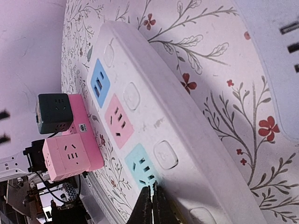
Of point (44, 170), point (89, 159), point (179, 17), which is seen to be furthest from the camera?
point (44, 170)

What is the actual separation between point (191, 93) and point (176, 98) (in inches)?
0.67

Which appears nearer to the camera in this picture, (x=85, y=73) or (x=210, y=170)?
(x=210, y=170)

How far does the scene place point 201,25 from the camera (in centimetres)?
8.4

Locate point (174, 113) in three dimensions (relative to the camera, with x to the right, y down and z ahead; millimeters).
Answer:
(12, 1, 81)

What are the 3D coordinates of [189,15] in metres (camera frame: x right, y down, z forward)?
(0.025, -0.061, 0.088)

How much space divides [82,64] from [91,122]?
0.106 m

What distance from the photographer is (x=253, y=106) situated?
2.76 inches

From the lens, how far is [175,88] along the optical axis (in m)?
0.094

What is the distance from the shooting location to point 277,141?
0.061 metres

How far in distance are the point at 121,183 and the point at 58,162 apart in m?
0.097

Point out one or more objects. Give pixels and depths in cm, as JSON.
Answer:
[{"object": "strip", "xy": [196, 140], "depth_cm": 7.6}]

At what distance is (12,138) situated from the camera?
1.539 feet

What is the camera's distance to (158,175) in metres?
0.090

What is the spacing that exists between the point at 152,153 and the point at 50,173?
21.0 centimetres

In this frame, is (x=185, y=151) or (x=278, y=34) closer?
(x=278, y=34)

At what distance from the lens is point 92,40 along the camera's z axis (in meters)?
0.212

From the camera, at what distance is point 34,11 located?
347 mm
